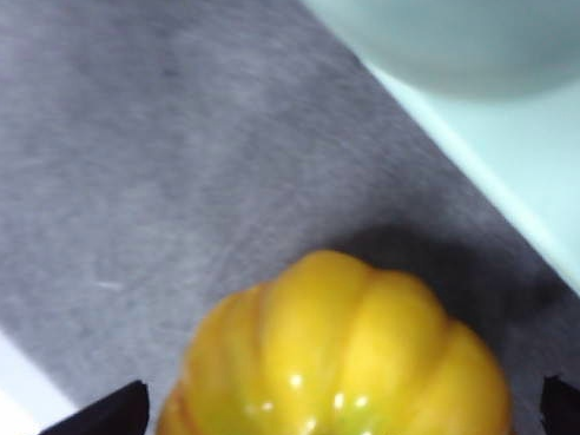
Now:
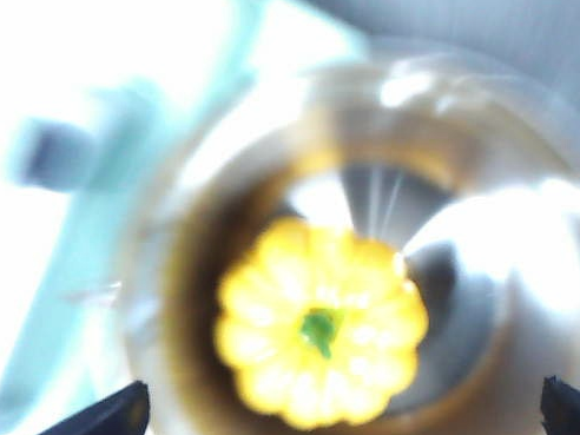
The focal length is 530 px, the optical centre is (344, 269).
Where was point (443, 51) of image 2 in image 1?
out of view
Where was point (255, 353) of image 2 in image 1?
out of view
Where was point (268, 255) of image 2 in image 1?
out of view
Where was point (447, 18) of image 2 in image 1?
out of view
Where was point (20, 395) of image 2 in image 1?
out of view
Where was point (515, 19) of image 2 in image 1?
out of view
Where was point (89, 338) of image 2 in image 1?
out of view
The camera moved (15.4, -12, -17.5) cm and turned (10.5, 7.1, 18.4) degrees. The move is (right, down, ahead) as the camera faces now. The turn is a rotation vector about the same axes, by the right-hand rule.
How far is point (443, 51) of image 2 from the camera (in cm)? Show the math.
Same point in image 1: out of view, so can't triangulate
Estimated depth ≈ 27.9 cm
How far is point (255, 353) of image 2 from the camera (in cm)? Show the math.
Same point in image 1: out of view, so can't triangulate
Estimated depth ≈ 19.8 cm
